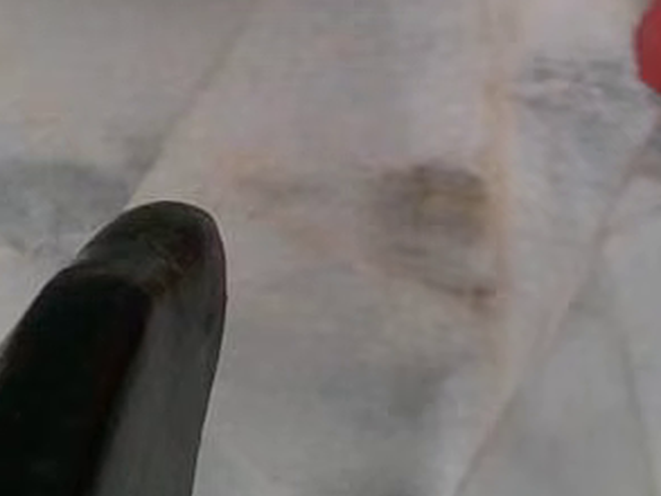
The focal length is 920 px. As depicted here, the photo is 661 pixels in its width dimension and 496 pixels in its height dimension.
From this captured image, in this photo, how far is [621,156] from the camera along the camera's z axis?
0.676 m

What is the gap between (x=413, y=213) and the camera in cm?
68.4

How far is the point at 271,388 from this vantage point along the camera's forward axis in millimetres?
676

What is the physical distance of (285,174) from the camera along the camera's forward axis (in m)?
0.697

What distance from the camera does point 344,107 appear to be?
0.700 m

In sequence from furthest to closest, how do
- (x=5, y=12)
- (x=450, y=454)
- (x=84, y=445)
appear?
1. (x=5, y=12)
2. (x=450, y=454)
3. (x=84, y=445)

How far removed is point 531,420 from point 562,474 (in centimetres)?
4.2

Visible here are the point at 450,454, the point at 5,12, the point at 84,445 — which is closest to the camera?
the point at 84,445

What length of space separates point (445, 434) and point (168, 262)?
60.2 centimetres

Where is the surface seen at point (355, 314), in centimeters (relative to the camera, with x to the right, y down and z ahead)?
(1.9, 4.8, 67.8)

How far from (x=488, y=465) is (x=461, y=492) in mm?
27

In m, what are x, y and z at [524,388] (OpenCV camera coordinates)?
(0.139, 0.100, 0.661)

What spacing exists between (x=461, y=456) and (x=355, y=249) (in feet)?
0.546

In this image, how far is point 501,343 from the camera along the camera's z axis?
666 millimetres

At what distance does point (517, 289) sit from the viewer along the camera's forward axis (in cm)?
67.0

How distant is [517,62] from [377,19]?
114 mm

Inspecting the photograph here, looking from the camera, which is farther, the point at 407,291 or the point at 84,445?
the point at 407,291

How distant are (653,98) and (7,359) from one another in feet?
2.221

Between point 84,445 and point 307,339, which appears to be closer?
point 84,445

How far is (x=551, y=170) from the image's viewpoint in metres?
0.679

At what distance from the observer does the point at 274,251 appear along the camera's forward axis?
2.263ft

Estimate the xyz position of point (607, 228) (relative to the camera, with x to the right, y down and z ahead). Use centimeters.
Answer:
(20.5, -1.4, 67.0)
